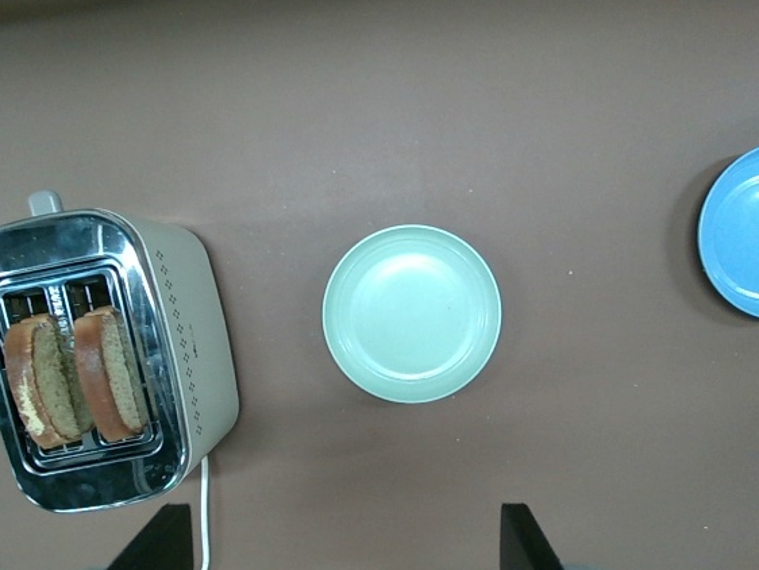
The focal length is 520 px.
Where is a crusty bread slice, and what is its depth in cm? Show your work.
Position in the image: (108, 374)
Edges: (92, 311), (124, 438)
Apparent size = √((124 − 92)² + (438 − 311)²) = 131 px
Actual size ≈ 10.1 cm
Distance = focal length × actual size / apparent size = 520 × 10.1 / 131 = 40.1 cm
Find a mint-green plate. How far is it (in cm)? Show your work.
Position in the image: (411, 303)
Edges: (323, 314), (500, 314)
Apparent size = 500 − 323 = 177 px
Actual size ≈ 19.7 cm
Distance = focal length × actual size / apparent size = 520 × 19.7 / 177 = 57.9 cm
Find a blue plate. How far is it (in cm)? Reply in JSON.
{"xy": [752, 223], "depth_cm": 58.9}
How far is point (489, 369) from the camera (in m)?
0.61
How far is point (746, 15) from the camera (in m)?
0.58
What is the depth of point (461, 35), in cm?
57.7
